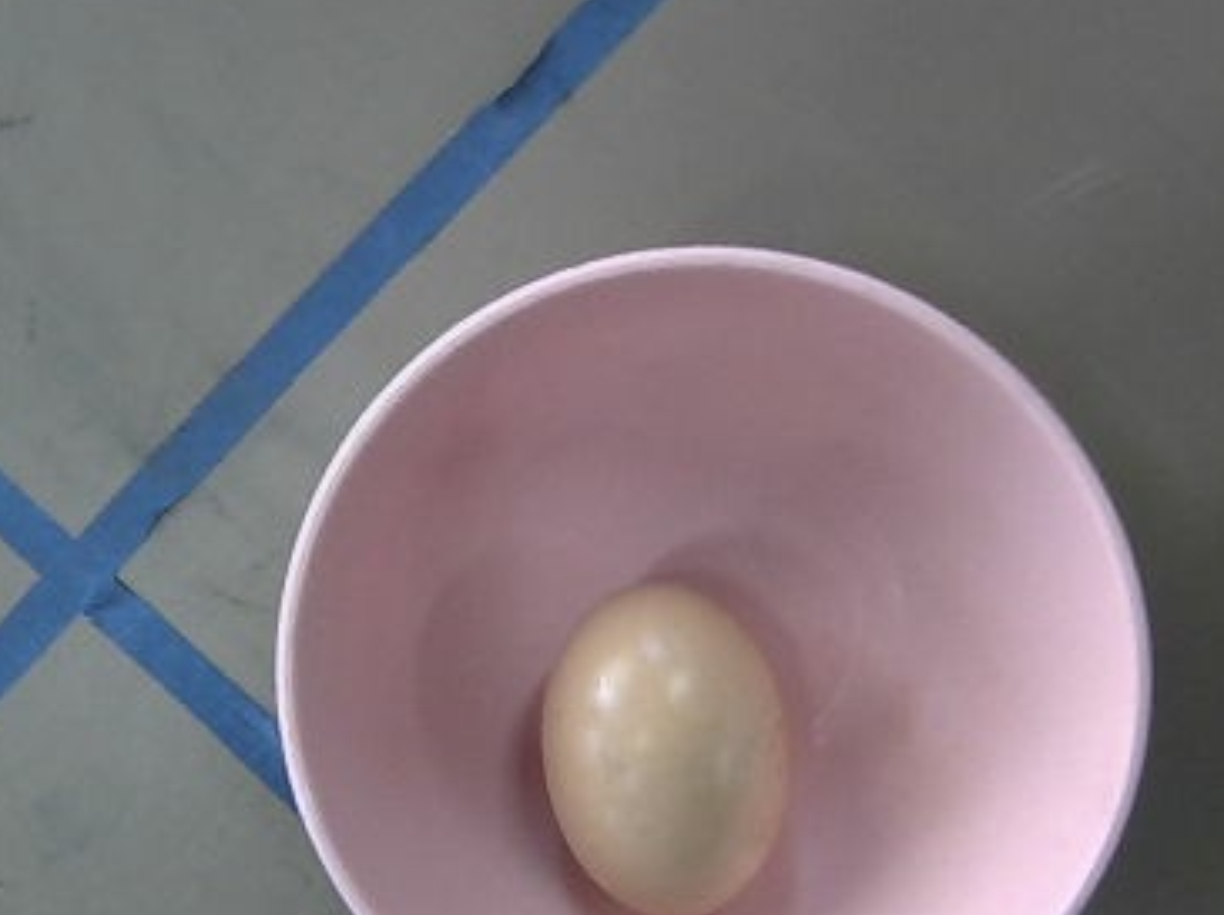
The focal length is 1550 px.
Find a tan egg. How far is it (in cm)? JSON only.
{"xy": [662, 732], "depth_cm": 25.9}
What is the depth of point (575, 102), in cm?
28.5
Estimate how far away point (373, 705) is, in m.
0.263
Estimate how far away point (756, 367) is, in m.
0.260
